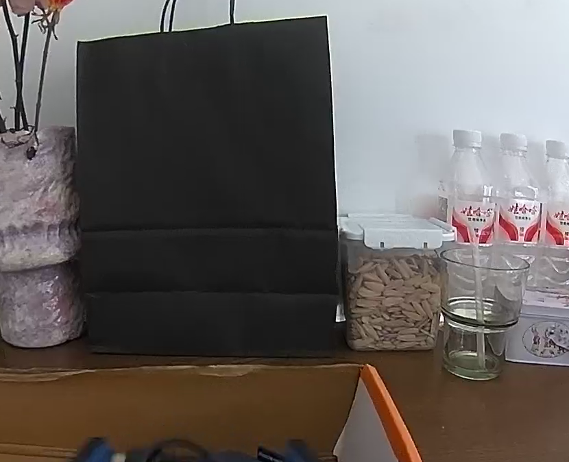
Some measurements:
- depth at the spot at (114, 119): 47.4 centimetres
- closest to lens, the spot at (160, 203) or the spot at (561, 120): The spot at (160, 203)
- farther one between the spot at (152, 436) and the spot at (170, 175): The spot at (170, 175)
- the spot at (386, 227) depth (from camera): 48.7 centimetres
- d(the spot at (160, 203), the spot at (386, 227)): 21.8 centimetres
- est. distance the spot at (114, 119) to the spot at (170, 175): 8.1 centimetres
